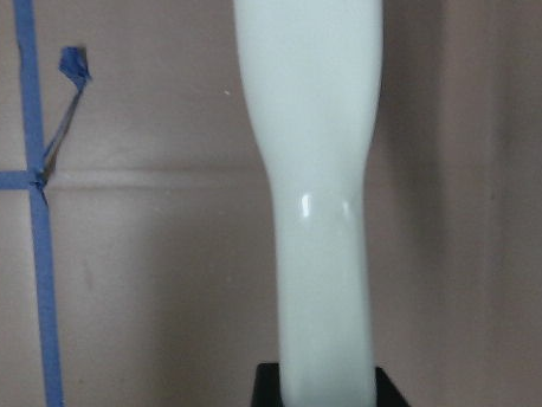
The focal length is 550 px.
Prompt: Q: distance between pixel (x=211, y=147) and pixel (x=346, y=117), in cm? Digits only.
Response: 16.2

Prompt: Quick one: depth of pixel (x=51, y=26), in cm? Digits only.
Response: 28.6

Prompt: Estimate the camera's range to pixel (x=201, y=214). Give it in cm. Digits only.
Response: 29.5

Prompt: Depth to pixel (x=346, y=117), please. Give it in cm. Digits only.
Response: 13.7

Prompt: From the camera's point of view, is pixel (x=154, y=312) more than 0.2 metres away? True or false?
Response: True.

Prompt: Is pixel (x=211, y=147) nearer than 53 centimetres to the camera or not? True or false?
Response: True.

